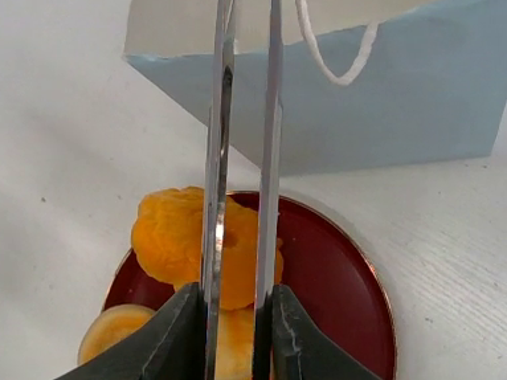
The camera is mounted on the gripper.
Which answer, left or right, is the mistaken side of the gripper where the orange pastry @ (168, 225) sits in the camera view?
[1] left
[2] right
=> 2
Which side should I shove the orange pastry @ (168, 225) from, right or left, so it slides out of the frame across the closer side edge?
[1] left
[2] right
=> 2
